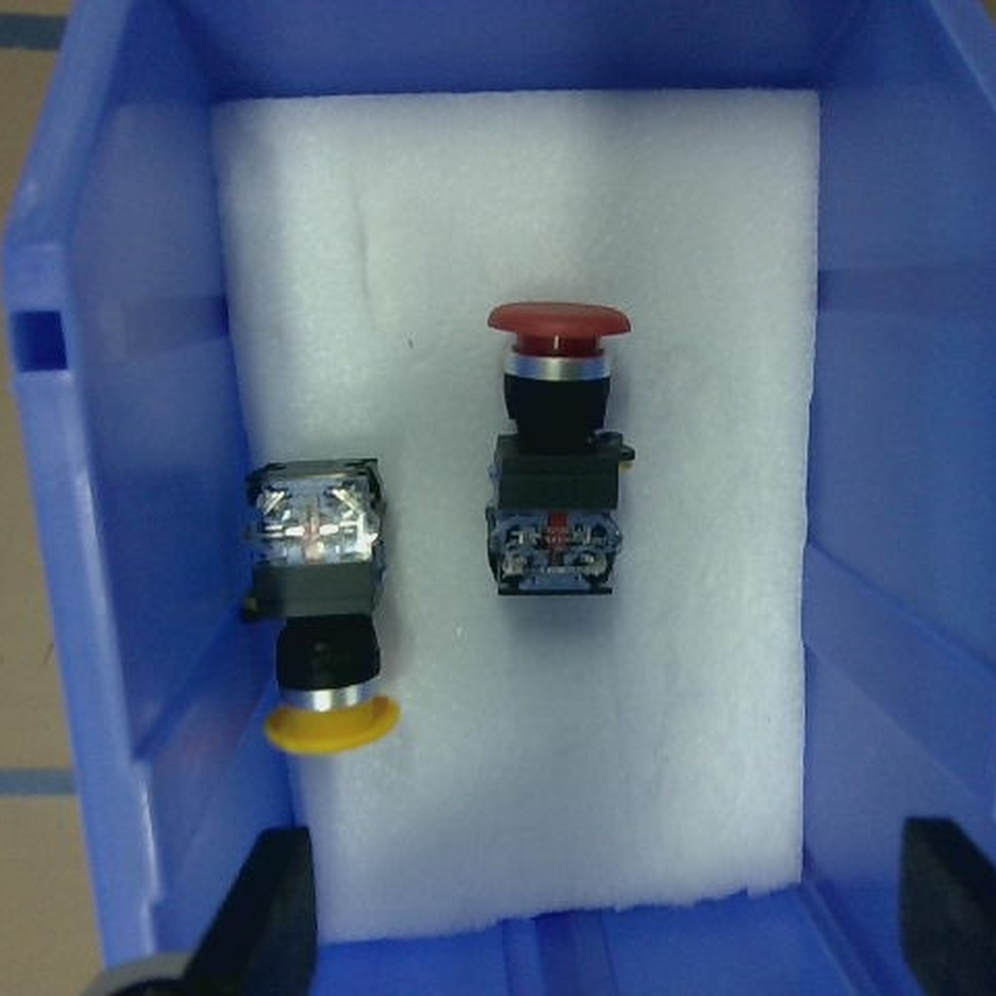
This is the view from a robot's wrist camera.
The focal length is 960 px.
(1) If y grows downward from the top of the photo, does the red cap seen at (548, 326) have a bigger y than the foam?
Solution: No
(2) Suppose a haze effect is added that grows stronger toward the top of the picture; which of the red cap seen at (548, 326) or the foam looks hazier?
Solution: The red cap
